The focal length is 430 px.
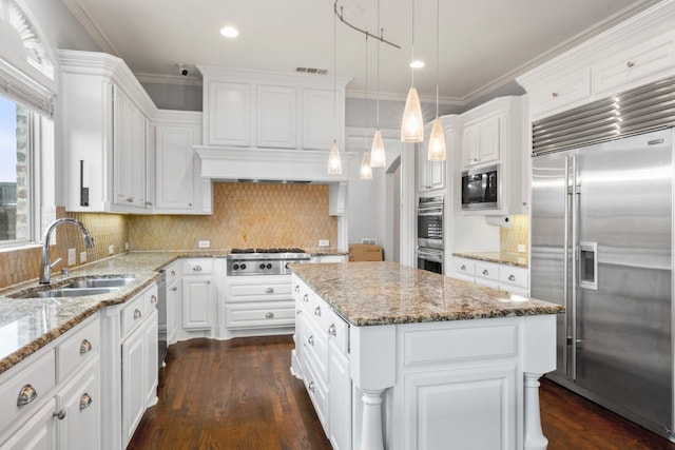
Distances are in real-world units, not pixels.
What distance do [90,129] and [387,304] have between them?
7.90 ft

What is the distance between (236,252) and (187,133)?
1341 millimetres

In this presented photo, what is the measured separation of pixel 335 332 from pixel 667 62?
2316mm

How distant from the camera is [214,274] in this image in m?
4.36

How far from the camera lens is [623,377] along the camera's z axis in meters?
2.61

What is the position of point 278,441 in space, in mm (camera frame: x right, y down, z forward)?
(-326, 1205, 2395)

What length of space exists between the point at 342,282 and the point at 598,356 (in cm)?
180

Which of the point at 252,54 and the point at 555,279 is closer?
the point at 555,279

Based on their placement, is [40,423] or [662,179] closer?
[40,423]

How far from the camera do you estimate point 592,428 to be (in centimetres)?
255

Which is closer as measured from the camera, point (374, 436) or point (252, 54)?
point (374, 436)

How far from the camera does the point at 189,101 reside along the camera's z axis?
4.72 m

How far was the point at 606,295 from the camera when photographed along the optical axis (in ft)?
8.85

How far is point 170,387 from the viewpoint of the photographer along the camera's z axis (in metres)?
3.14

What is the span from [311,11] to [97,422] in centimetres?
290

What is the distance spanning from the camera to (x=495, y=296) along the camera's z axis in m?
2.00

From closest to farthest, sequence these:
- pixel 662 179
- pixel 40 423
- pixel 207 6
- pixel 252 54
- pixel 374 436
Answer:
pixel 40 423 < pixel 374 436 < pixel 662 179 < pixel 207 6 < pixel 252 54

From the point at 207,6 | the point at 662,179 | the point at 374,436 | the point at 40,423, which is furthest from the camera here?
the point at 207,6

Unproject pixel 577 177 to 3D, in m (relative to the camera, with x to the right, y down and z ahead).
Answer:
(1.63, -0.32, 2.91)

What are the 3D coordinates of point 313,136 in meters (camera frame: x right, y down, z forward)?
(-0.26, -0.95, 4.63)

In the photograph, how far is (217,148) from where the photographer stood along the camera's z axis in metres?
4.33

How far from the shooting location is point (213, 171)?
4367 millimetres

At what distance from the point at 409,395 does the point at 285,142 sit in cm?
337
